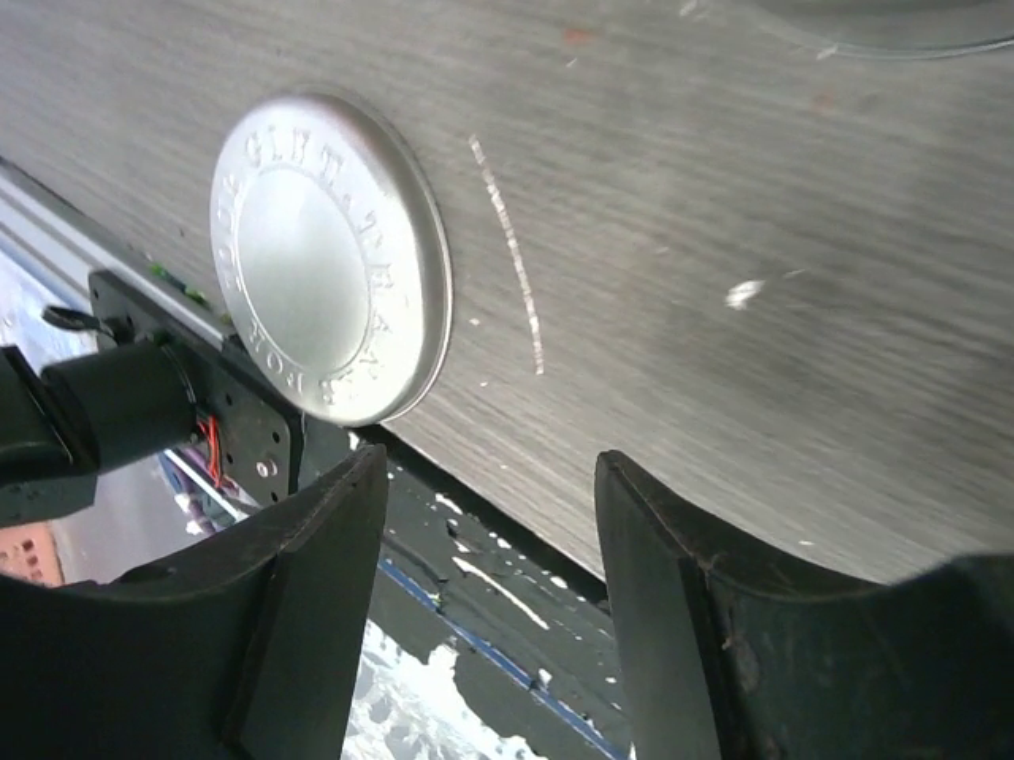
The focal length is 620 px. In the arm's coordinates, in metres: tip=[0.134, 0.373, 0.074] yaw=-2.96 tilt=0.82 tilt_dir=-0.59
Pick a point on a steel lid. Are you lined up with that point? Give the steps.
Steel lid: at (328, 241)
Where the gripper would land, going straight down: (611, 391)
Error right in the picture ≈ -0.111 m
Error up in the picture ≈ 0.040 m
Picture right, in the arm's axes = (cos(yaw), sin(yaw)) = (cos(-2.96), sin(-2.96)) = (-0.984, -0.181)
Picture up, in the arm's axes = (-sin(yaw), cos(yaw)) = (0.181, -0.984)
Move = error right × picture right + error up × picture up = -0.111 × (-0.984, -0.181) + 0.040 × (0.181, -0.984) = (0.116, -0.019) m
New position = tip + move = (0.134, 0.373) + (0.116, -0.019) = (0.250, 0.354) m
Length of the move = √(0.116² + (-0.019)²) = 0.118 m
Lined up (within 0.02 m)? 0.118 ≥ 0.02, so no
